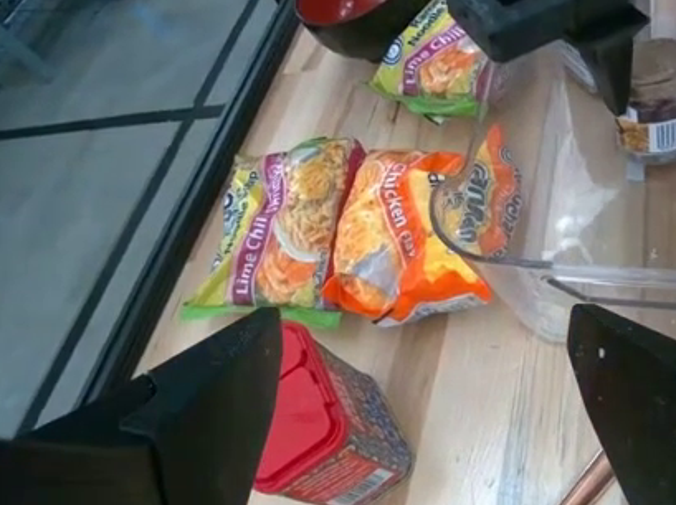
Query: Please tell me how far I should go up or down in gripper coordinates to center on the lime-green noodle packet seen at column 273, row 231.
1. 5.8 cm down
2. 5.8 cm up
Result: 1
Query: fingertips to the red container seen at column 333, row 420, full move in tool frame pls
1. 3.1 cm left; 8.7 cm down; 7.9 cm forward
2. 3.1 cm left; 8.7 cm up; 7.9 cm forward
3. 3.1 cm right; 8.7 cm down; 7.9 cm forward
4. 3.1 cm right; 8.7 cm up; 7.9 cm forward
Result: 1
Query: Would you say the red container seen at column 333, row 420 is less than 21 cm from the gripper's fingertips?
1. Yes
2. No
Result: 1
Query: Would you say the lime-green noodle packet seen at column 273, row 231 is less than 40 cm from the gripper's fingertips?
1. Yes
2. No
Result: 1
